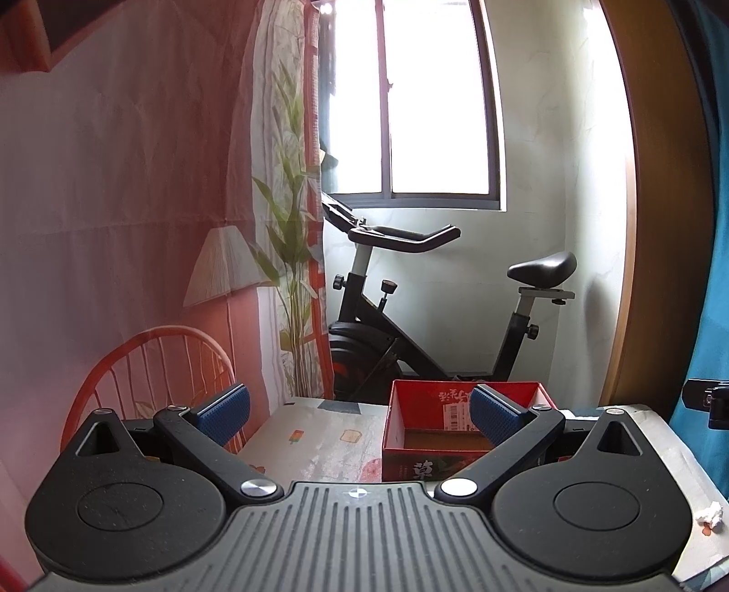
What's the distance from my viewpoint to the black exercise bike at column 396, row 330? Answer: 46.0in.
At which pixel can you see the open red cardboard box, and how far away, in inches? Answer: column 460, row 430, 25.7in
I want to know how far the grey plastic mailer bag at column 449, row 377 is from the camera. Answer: I don't see any grey plastic mailer bag in this image.
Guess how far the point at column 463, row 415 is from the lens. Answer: 25.4in.
